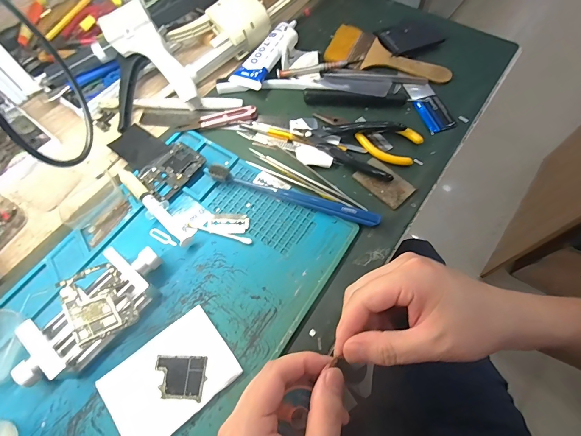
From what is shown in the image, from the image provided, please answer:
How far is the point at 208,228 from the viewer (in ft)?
1.101

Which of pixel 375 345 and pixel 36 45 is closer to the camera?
pixel 375 345

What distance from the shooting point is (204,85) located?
1.444ft

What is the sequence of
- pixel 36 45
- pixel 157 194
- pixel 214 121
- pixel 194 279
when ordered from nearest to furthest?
pixel 194 279
pixel 157 194
pixel 214 121
pixel 36 45

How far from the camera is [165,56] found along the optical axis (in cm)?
39.7

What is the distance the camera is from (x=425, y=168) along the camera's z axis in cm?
36.1

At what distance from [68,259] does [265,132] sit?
249mm

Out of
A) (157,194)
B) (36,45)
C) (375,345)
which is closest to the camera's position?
(375,345)

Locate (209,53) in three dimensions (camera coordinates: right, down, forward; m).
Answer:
(-0.103, -0.210, 0.417)

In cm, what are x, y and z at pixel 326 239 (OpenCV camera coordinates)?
(3.6, 2.2, 32.8)

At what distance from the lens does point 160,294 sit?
30.7 centimetres

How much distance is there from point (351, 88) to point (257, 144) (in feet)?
0.454

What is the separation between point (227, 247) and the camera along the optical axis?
12.86 inches

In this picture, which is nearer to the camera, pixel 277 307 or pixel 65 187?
pixel 277 307

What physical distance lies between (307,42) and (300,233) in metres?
0.300

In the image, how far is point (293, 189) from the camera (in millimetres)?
353

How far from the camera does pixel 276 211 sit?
344mm

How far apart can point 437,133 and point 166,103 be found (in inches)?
13.24

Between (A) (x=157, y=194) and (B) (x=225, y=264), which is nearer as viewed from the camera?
(B) (x=225, y=264)

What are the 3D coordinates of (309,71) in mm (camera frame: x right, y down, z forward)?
(25, -193, 428)

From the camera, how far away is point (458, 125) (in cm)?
38.4

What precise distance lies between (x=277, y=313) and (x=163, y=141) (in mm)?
244

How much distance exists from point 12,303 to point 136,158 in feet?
0.604
